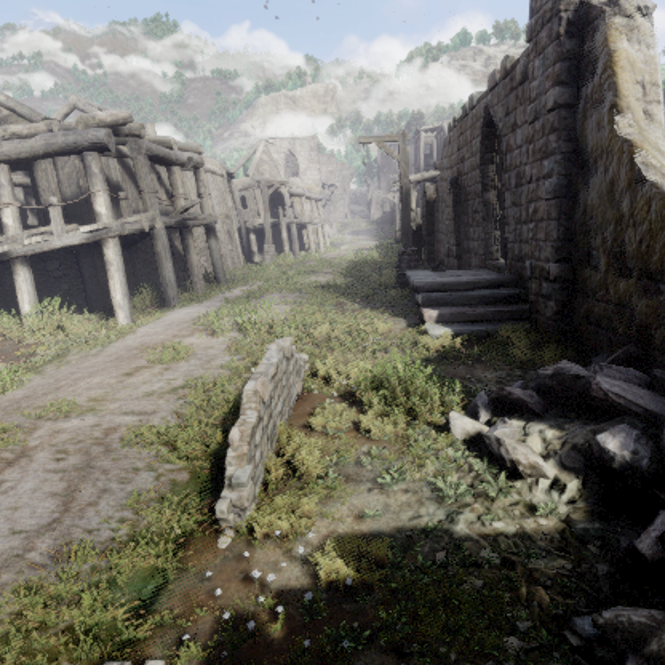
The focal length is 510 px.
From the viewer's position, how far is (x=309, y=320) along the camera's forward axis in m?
11.4

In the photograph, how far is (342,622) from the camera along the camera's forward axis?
370 cm

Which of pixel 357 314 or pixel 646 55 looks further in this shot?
pixel 357 314

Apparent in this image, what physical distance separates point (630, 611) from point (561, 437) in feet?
6.91

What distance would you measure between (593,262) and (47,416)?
827 cm

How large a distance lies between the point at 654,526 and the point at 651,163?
4.77 metres

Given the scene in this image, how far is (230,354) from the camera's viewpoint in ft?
30.1

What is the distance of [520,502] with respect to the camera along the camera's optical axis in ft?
15.7

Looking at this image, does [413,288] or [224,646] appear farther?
[413,288]

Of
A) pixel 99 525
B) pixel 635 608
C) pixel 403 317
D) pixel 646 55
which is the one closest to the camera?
pixel 635 608

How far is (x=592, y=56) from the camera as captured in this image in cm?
729

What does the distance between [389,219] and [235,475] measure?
70.5m

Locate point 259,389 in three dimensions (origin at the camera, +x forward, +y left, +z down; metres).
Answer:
(5.50, 0.76, 0.59)

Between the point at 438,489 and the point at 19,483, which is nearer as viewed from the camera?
the point at 438,489

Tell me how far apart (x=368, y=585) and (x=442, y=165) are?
18163 mm

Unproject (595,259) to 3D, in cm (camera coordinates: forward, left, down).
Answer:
(769, -408, -114)

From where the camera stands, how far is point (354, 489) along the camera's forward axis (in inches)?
204

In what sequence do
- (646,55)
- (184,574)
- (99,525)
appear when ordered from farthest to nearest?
(646,55), (99,525), (184,574)

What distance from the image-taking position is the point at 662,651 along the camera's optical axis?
294 centimetres

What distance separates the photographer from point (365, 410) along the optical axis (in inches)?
275

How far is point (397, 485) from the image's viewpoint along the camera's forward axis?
5251 millimetres

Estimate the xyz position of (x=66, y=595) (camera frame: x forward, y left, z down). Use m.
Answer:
(3.99, 1.95, 1.93)

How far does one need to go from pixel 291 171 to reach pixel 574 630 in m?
60.5
